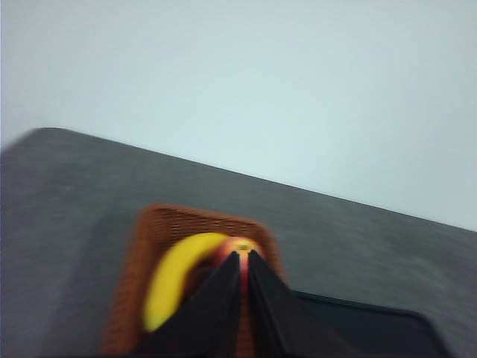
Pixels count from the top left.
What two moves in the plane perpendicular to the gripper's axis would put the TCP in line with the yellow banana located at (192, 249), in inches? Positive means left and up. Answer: [+2.7, -6.7]
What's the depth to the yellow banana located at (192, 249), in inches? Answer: 17.4
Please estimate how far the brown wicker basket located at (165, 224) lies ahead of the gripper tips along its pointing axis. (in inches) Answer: 12.9
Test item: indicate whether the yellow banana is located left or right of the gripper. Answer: left
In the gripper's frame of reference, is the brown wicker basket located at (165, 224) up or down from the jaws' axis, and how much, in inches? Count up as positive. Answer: -6.3
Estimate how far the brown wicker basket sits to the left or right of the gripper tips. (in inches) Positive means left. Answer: +4.5
